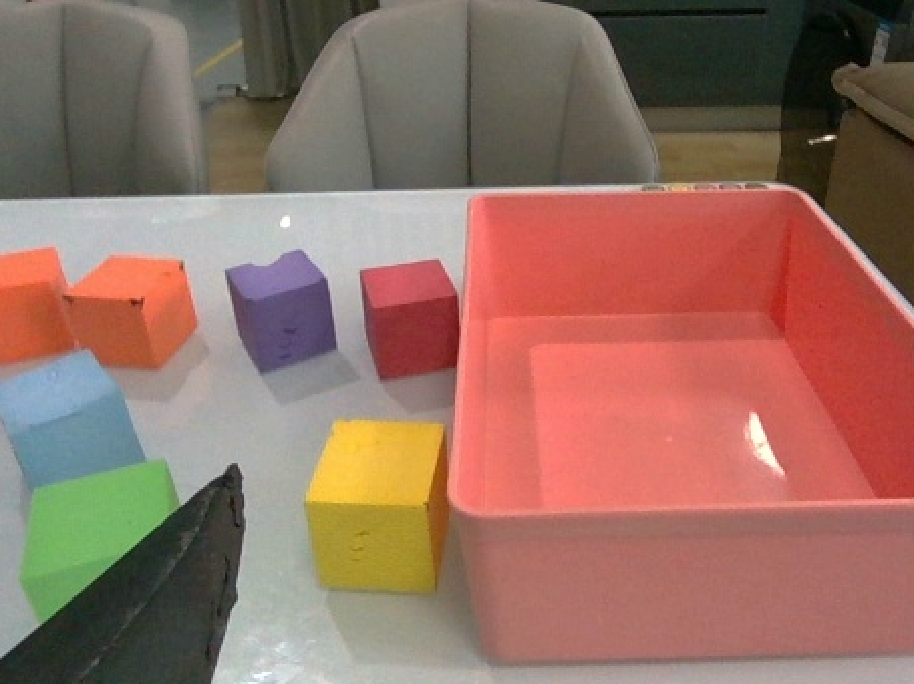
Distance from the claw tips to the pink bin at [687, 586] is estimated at 26.5 cm.
